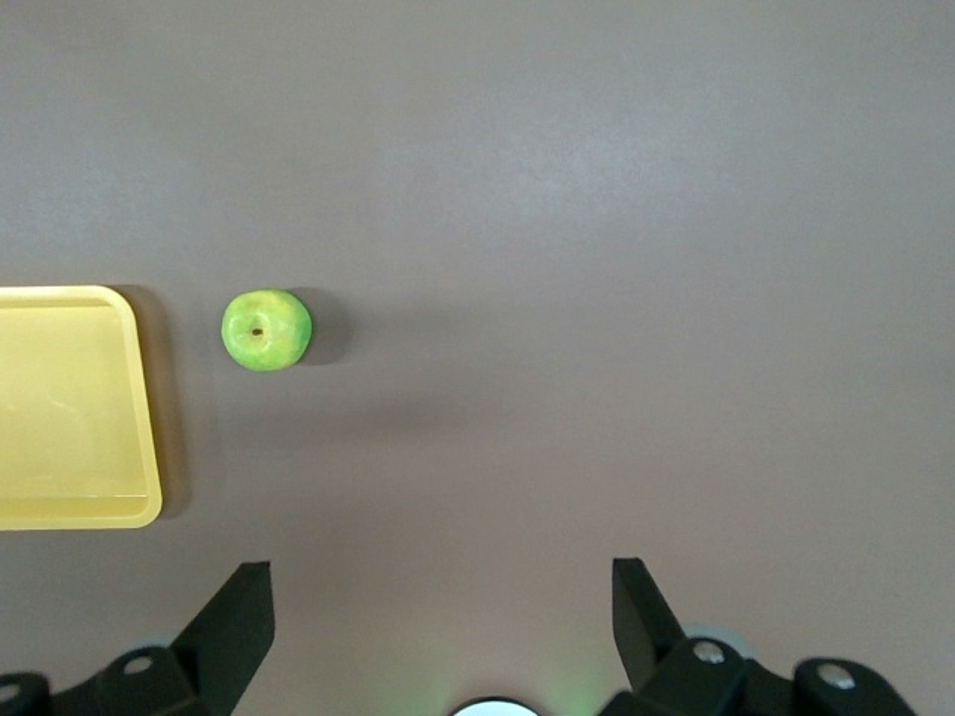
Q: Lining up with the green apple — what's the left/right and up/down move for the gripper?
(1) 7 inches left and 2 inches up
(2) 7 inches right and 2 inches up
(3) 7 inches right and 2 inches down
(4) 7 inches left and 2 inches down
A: 1
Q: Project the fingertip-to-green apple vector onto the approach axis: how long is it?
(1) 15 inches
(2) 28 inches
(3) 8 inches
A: 1
